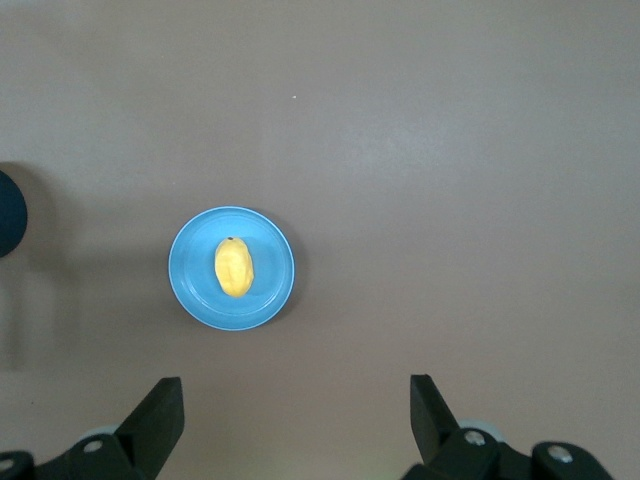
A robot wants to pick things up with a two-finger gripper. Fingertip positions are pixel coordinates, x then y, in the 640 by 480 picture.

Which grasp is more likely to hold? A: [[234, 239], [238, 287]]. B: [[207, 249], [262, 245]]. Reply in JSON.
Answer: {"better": "B", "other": "too_narrow"}

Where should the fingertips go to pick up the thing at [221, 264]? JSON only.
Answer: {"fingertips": [[211, 278], [264, 255]]}

